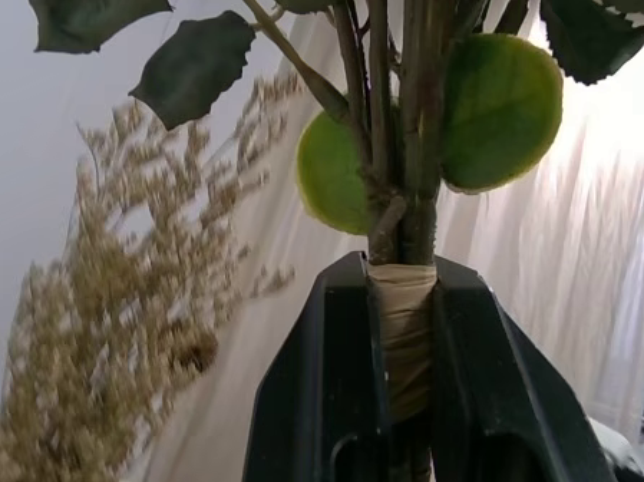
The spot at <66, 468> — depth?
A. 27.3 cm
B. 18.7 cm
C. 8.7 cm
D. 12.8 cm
B.
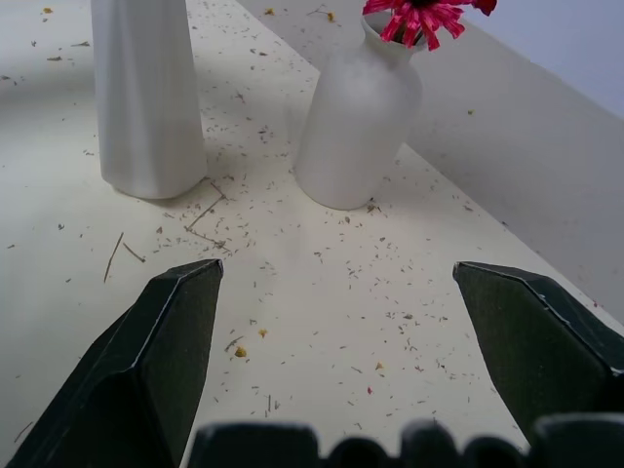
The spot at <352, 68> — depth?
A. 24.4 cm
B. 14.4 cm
A.
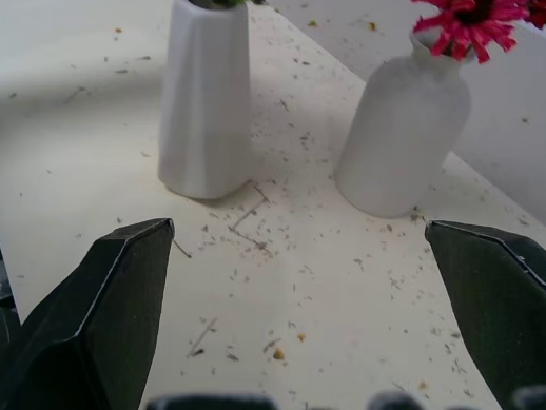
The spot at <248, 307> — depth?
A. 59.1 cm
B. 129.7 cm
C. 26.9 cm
C.
